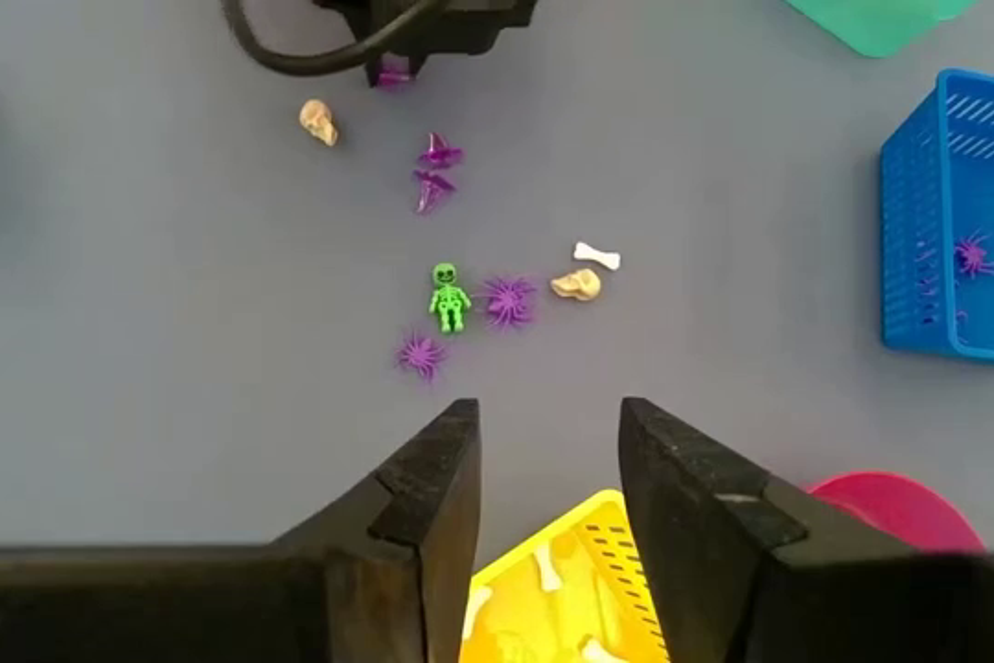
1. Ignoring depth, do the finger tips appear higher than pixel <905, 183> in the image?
No.
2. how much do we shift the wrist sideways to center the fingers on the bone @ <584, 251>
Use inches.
Close to 1.3 in right.
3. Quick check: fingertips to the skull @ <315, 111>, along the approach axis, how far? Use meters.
About 0.231 m.
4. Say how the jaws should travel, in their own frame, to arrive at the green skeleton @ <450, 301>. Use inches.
The gripper should go 1.4 in left, 1.4 in down and 7.5 in forward.
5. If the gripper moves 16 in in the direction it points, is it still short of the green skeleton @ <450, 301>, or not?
no
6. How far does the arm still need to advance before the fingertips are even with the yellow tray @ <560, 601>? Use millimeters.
128 mm from the fingertips.
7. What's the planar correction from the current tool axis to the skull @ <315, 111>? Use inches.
Aligning the claw with the skull @ <315, 111> in the gripper's frame takes 4.1 in left and 2.0 in up.
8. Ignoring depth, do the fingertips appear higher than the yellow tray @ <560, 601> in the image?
Yes.
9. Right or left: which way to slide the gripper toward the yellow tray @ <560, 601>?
Right, as far as I can tell.
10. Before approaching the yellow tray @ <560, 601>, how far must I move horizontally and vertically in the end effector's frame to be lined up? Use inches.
The in-plane displacement from the gripper axis to the yellow tray @ <560, 601> amounts to 0.7 in right and 6.6 in down.
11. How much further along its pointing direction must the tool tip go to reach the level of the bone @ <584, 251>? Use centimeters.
Around 21.9 cm forward.
